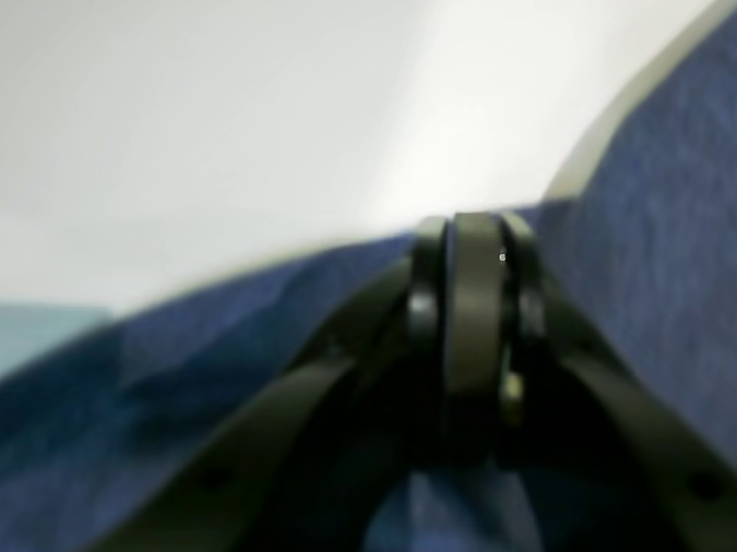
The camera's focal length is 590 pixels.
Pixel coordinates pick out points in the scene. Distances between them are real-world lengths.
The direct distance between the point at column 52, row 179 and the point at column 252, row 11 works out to 7 cm.
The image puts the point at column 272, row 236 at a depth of 16 cm.
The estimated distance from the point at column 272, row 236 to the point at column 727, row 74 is 14 cm.
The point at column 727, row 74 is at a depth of 16 cm.
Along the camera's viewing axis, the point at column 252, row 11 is 17 cm out.
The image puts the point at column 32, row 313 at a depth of 15 cm.
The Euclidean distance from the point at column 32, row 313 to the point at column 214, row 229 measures 4 cm.
